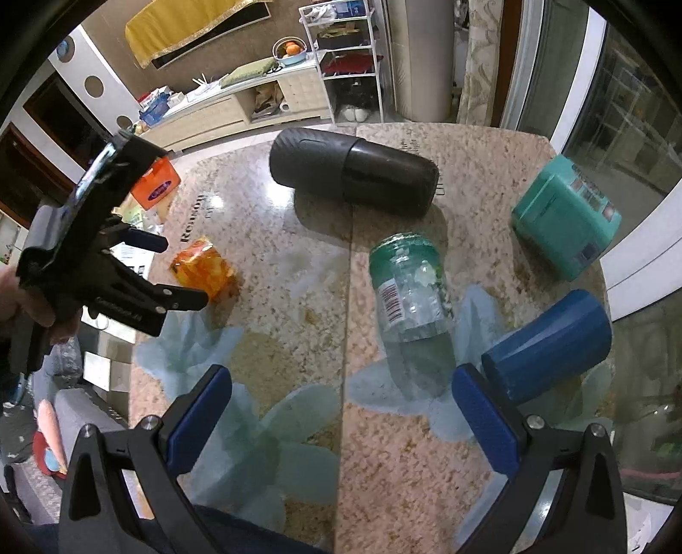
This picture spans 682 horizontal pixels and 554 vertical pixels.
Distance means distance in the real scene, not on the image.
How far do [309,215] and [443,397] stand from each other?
0.246 m

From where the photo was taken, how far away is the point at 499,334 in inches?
8.59

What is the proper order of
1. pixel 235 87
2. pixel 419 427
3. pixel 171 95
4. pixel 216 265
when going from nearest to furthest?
pixel 419 427
pixel 216 265
pixel 235 87
pixel 171 95

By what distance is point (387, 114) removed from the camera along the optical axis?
140.8 cm

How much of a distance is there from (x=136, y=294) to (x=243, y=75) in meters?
1.735

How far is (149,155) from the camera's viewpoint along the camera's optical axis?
4.55 inches

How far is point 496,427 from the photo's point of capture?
2.64 inches

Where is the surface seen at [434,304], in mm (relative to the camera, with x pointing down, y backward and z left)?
(19, -182, -68)

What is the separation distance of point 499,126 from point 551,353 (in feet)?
5.190

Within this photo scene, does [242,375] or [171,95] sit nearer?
[242,375]

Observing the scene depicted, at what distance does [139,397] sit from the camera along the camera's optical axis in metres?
0.268

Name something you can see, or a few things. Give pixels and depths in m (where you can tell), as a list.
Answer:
- teal box [566,223]
- blue tumbler [550,344]: 0.152 m
- black flask [354,171]: 0.240 m
- green jar [409,283]: 0.191 m

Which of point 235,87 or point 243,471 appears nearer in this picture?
point 243,471

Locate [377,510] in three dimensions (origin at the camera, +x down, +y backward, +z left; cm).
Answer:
(22.4, -17.6, -3.5)

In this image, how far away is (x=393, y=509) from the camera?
174 mm

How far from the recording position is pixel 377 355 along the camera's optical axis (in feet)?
0.775

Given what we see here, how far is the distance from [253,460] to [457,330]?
0.249 meters

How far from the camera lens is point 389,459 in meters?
0.197
